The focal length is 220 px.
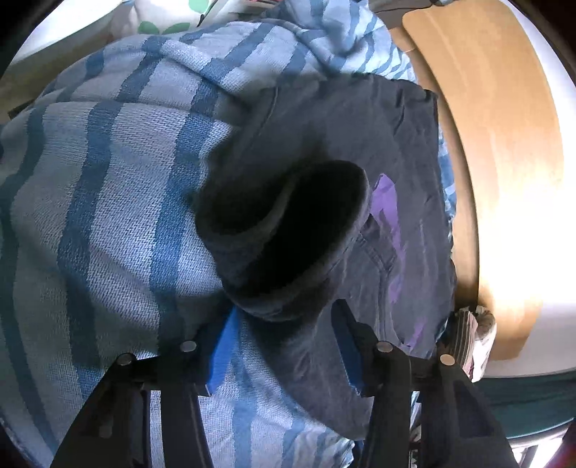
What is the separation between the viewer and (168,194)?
94 mm

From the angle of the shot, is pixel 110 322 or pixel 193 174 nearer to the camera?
pixel 110 322

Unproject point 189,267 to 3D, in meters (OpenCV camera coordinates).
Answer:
(-0.048, 0.012, 0.102)

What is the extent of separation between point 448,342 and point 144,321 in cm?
64.6

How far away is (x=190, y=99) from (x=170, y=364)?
0.13 m

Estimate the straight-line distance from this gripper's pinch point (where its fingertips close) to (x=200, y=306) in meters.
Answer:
0.05

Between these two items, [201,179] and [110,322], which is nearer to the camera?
[110,322]

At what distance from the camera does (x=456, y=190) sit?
1.526 ft

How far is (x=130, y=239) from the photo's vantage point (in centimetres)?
8.2

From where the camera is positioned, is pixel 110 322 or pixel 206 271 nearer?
pixel 110 322

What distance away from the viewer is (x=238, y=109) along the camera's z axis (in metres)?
0.12

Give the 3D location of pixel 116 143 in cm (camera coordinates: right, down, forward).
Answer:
(-8.0, -4.7, 7.3)

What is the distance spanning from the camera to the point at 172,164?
0.309 feet

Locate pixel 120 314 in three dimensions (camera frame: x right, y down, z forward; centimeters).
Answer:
(-7.6, 3.3, 7.7)

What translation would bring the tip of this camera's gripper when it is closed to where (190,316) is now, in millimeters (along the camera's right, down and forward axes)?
(-49, 3, -28)

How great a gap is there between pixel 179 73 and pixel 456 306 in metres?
0.91

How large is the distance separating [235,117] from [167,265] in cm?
9.4

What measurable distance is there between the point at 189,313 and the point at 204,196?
6.0cm

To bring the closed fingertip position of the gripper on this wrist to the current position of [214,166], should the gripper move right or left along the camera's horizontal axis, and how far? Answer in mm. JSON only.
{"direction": "left", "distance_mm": 38}

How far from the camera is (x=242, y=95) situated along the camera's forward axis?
117 millimetres

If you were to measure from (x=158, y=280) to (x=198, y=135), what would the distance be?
2.98 inches

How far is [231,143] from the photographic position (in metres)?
0.11

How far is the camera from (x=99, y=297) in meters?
0.07

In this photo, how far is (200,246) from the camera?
0.346ft
